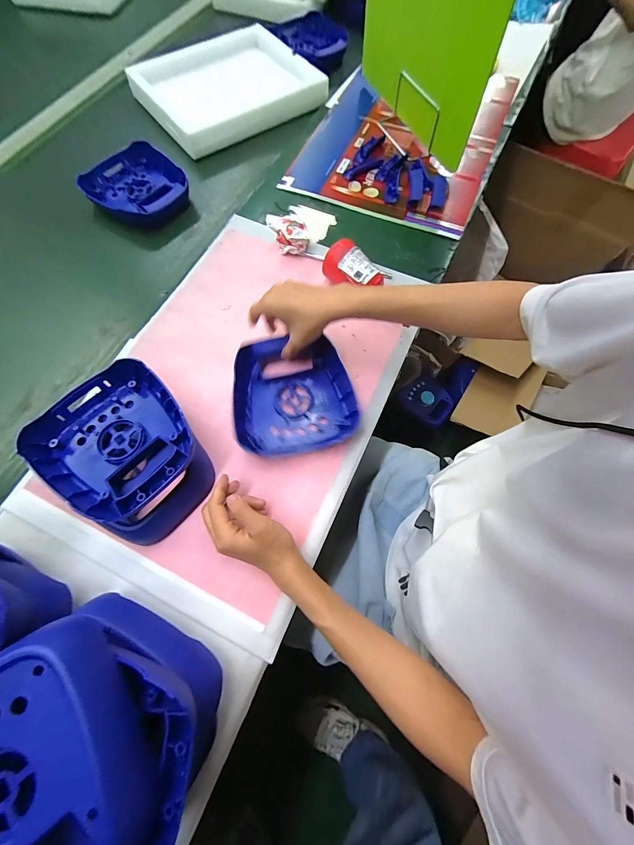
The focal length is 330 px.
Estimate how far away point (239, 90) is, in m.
0.66
